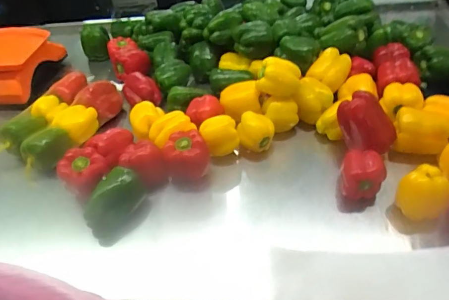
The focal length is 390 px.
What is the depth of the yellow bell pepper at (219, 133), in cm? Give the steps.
Opposite edges: (211, 117), (229, 154)
Physical size ≈ 8.8 cm
Size in pixels = √((229 - 211)² + (154 - 117)²) = 41 px
Distance from the camera = focal length · physical size / size in pixels = 390 · 8.8 / 41 = 83.7 cm
